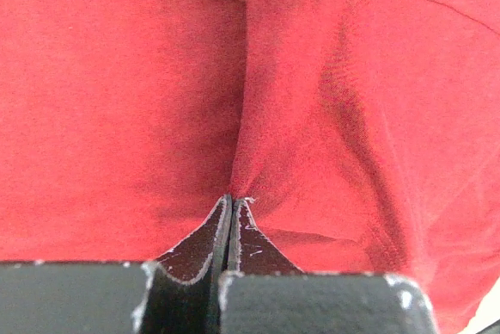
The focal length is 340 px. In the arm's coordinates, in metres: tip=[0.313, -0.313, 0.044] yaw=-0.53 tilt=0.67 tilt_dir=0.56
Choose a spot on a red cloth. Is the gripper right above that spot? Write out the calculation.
Red cloth: at (344, 93)
Where the gripper would land: (218, 186)
Gap right in the picture ≈ 0.067 m
Gap up in the picture ≈ 0.046 m
Picture right, in the arm's axes = (cos(yaw), sin(yaw)) = (cos(-0.53), sin(-0.53)) = (0.863, -0.506)
Picture up, in the arm's axes = (-sin(yaw), cos(yaw)) = (0.506, 0.863)
Move = gap right × picture right + gap up × picture up = 0.067 × (0.863, -0.506) + 0.046 × (0.506, 0.863) = (0.081, 0.006) m
Goal = tip + move = (0.313, -0.313) + (0.081, 0.006) = (0.394, -0.307) m
Distance to move = √(0.081² + 0.006²) = 0.081 m
Lined up (within 0.02 m)? 0.081 ≥ 0.02, so no
